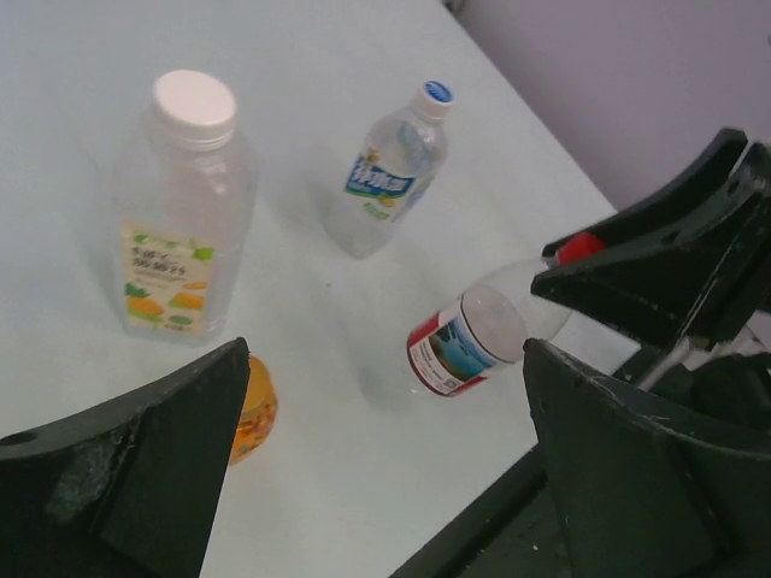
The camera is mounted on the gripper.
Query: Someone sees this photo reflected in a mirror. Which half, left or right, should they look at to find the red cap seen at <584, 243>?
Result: left
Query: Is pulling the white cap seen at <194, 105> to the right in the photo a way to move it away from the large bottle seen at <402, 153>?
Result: no
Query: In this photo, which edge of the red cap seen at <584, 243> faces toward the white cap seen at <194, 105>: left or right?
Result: left
